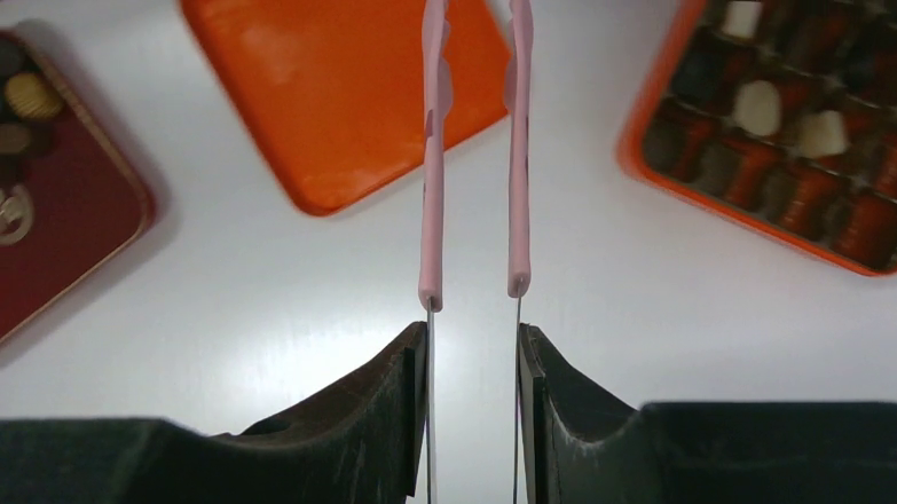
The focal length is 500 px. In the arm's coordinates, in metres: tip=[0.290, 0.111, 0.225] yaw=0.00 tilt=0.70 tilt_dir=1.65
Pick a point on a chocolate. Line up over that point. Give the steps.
Chocolate: pixel (34, 102)
Spot straight below the gripper: (509, 246)
Gap right in the image ~ -0.332 m
Gap up in the image ~ 0.103 m
Image right, in the arm's axes = (cos(yaw), sin(yaw)) = (cos(0.00), sin(0.00)) = (1.000, 0.000)
Image up, in the arm's axes = (-sin(yaw), cos(yaw)) = (0.000, 1.000)
Move = gap right * image right + gap up * image up = -0.332 * (1.000, 0.000) + 0.103 * (0.000, 1.000) = (-0.332, 0.103) m
New position = tip + move = (0.290, 0.111) + (-0.332, 0.103) = (-0.042, 0.214) m
Distance to move = sqrt((-0.332)**2 + 0.103**2) = 0.348 m
Lined up before moving (within 0.02 m)? 0.348 >= 0.02, so no
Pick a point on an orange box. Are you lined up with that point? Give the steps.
Orange box: pixel (855, 40)
Spot straight below the gripper: (509, 246)
Gap right in the image ~ 0.202 m
Gap up in the image ~ 0.126 m
Image right, in the arm's axes = (cos(yaw), sin(yaw)) = (cos(0.00), sin(0.00)) = (1.000, 0.000)
Image up, in the arm's axes = (-sin(yaw), cos(yaw)) = (0.000, 1.000)
Move = gap right * image right + gap up * image up = 0.202 * (1.000, 0.000) + 0.126 * (0.000, 1.000) = (0.202, 0.126) m
New position = tip + move = (0.290, 0.111) + (0.202, 0.126) = (0.492, 0.237) m
Distance to move = sqrt(0.202**2 + 0.126**2) = 0.238 m
Lined up (within 0.02 m)? 0.238 >= 0.02, so no
